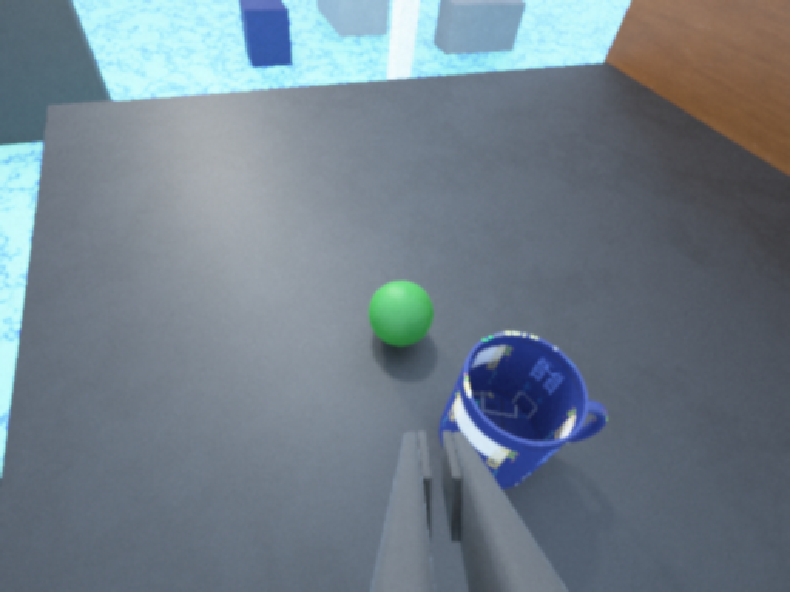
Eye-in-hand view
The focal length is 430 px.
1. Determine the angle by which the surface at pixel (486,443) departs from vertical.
0 deg
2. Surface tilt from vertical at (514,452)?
0 deg
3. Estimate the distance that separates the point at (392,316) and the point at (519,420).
15.7 cm
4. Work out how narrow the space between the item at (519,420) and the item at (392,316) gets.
6.2 cm
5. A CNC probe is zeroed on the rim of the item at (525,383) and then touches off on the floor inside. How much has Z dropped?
9.9 cm
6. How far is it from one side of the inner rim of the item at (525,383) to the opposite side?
8.9 cm
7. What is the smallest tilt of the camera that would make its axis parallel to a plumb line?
41 deg
